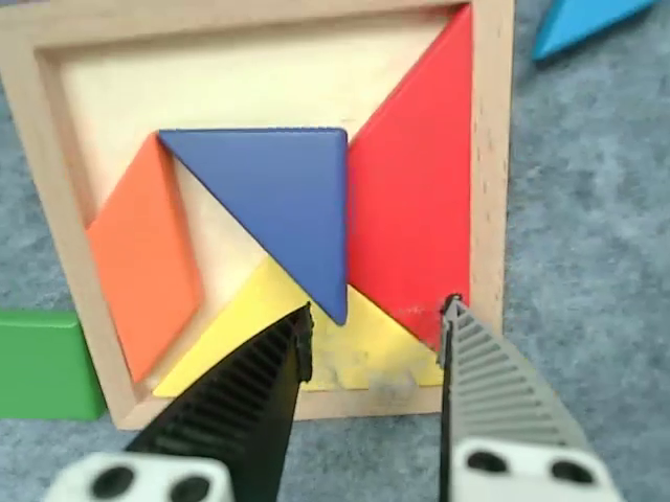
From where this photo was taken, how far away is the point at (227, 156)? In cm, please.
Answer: ~11.3 cm
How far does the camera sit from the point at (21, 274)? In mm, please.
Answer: ~142 mm
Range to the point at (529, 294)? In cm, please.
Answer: ~13.9 cm
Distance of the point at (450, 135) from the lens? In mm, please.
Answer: ~115 mm
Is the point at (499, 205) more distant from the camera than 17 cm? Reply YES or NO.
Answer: NO
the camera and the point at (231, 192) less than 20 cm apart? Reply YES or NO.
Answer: YES
